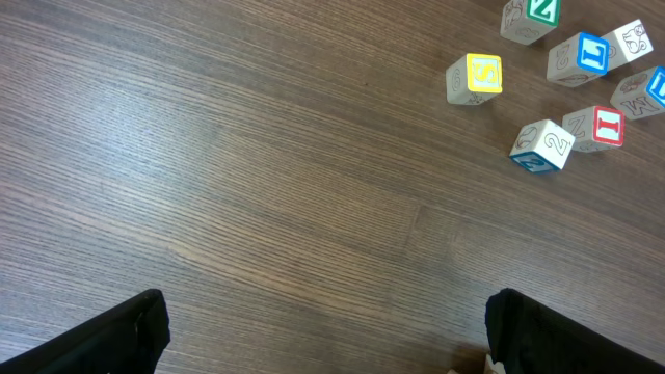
camera to point [336, 277] distance pls
I need it in inches. Answer in JSON.
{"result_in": 9.8}
Where along the depth axis is point [434, 263], counting from the camera, in inches? Answer in JSON.
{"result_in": 10.5}
Looking at this photo, what's the depth of point [24, 207], in inches? Answer in JSON.
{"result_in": 8.5}
